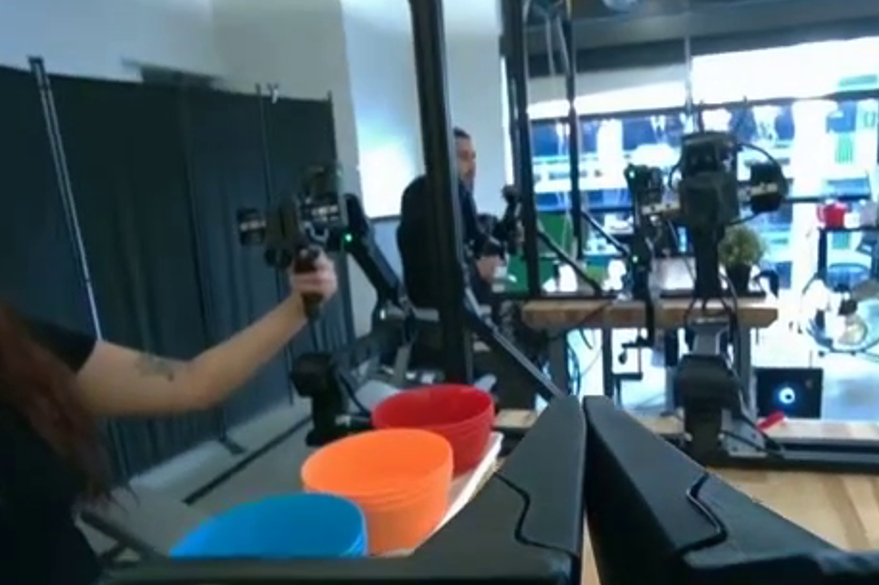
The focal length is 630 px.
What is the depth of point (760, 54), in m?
4.292
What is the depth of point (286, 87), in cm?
342.1
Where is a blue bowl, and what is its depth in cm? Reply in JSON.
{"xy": [296, 526], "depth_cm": 44.7}
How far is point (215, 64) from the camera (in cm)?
314.0
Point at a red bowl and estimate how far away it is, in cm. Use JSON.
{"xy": [415, 409], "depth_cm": 66.6}
